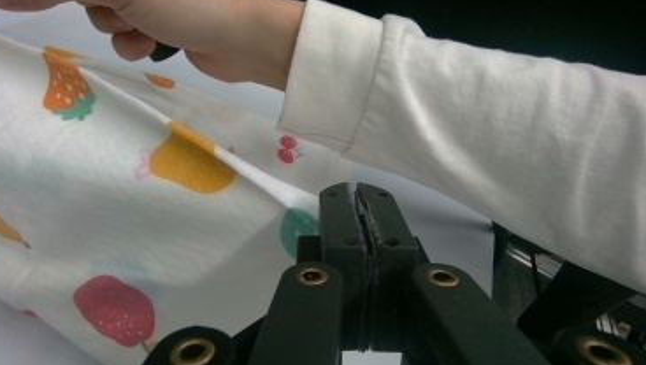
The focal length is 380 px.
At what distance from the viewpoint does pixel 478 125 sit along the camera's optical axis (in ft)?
0.663

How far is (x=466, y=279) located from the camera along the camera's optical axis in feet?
0.231

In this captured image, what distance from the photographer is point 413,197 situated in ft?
1.061

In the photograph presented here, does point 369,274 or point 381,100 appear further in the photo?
point 381,100

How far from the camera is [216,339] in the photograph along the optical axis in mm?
57

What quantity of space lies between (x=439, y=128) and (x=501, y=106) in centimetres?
3.3

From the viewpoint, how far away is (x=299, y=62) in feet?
0.625

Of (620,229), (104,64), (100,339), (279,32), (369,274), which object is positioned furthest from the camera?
(104,64)

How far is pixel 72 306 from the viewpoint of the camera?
164 mm

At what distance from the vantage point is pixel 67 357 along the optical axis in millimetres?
162

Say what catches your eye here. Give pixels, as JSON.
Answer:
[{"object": "cloth", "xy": [123, 199]}]

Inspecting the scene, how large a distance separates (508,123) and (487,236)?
0.494 ft

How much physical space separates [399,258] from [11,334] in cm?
17.7

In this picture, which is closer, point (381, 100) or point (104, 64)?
point (381, 100)

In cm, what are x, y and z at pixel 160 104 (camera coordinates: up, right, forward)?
(6.0, -12.5, 29.3)

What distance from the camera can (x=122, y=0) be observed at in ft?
0.563

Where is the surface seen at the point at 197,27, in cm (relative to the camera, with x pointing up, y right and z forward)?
(7.6, -6.2, 18.7)

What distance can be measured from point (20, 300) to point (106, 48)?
23.3 centimetres
